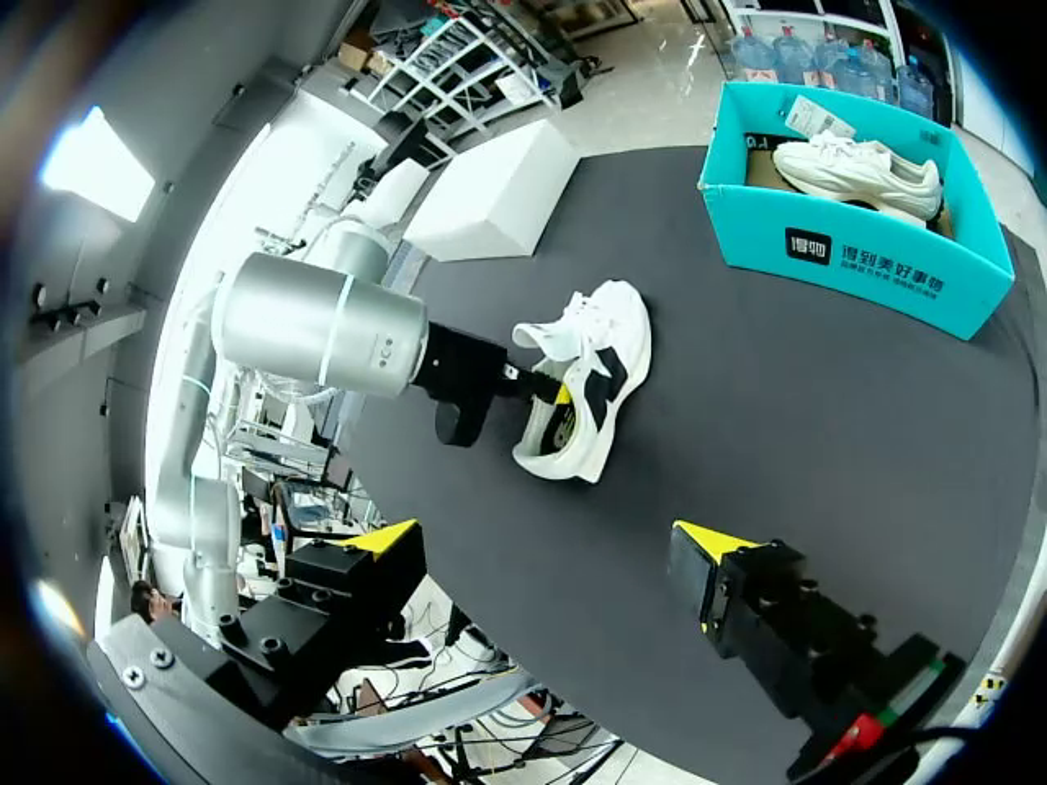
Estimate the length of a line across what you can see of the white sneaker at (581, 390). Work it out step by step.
Real size: about 24.1 cm
Edge pixels: (580, 476), (583, 296)
Size in the image = sqrt((583 - 580)^2 + (476 - 296)^2) = 180 px
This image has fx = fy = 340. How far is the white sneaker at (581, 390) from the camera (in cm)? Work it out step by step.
Distance = focal length * real size / size in the image = 340 * 24.1 / 180 = 45.5 cm
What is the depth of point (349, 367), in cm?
23.8
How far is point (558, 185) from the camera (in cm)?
64.4
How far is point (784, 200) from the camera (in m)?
0.24
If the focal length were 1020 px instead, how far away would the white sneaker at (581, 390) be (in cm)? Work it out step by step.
Distance = focal length * real size / size in the image = 1020 * 24.1 / 180 = 136.6 cm
